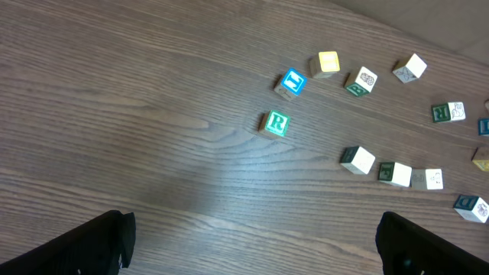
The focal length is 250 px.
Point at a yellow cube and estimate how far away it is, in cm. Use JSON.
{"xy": [325, 61], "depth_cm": 36.0}
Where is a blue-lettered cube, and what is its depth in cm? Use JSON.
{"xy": [289, 87], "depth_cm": 34.3}
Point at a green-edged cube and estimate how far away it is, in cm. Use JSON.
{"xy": [276, 121], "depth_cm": 33.4}
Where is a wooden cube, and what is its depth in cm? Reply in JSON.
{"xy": [471, 205], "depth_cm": 39.5}
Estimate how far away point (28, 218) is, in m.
0.287
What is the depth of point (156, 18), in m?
0.348
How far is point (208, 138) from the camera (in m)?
0.343
